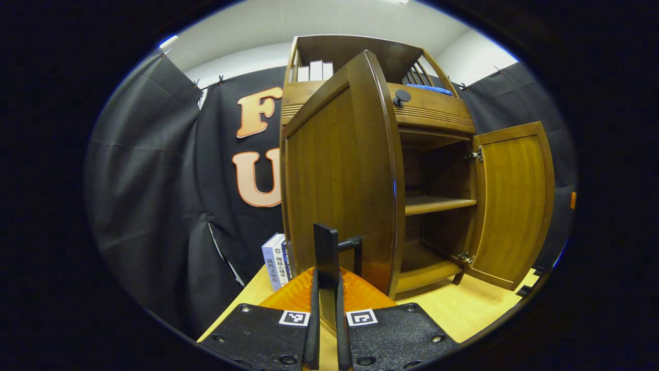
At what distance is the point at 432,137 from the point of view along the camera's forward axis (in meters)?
0.353

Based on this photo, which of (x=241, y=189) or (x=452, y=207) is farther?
(x=241, y=189)

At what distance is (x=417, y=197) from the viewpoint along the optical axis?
0.582m

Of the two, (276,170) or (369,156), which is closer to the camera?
(369,156)

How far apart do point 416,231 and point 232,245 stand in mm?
1007

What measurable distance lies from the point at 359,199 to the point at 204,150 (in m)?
0.920

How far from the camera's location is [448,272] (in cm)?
37.1

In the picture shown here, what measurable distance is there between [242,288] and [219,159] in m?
0.892

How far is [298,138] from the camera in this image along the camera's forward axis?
0.284 metres

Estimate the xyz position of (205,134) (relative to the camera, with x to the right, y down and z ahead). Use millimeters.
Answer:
(-687, -346, 685)

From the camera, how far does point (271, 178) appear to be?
0.717m

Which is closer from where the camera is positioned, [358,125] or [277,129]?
[358,125]

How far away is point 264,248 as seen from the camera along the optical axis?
0.453 metres

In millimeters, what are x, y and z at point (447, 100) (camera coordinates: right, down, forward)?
(341, -287, 311)

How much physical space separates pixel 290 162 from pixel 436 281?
1.891 ft

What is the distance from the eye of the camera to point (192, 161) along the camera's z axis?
0.646 metres

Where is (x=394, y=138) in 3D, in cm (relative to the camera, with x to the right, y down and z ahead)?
(5.0, -4.3, 11.3)

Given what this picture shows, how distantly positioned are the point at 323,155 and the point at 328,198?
0.064m

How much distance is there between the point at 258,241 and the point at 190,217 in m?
0.405

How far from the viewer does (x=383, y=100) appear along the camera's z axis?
0.113 metres

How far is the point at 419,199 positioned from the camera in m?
0.517

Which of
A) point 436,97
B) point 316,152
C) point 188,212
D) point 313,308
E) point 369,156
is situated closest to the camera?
point 313,308

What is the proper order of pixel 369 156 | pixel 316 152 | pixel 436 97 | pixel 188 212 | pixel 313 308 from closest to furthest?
1. pixel 313 308
2. pixel 369 156
3. pixel 316 152
4. pixel 436 97
5. pixel 188 212
